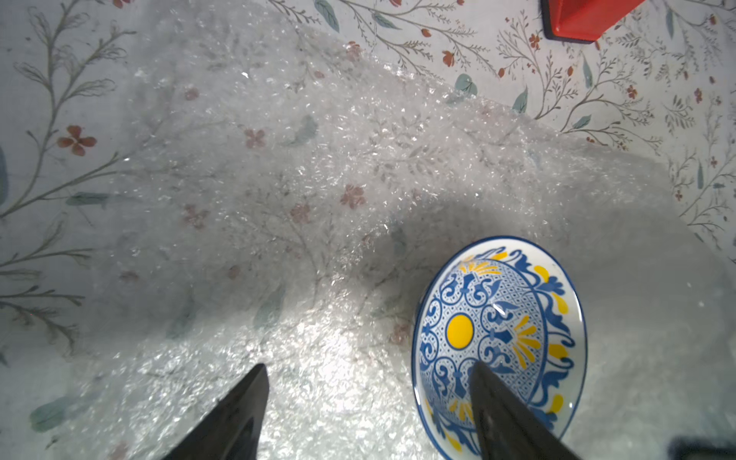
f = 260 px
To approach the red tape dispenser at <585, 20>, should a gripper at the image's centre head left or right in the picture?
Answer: Right.
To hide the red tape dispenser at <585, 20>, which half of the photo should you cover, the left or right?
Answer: Right.
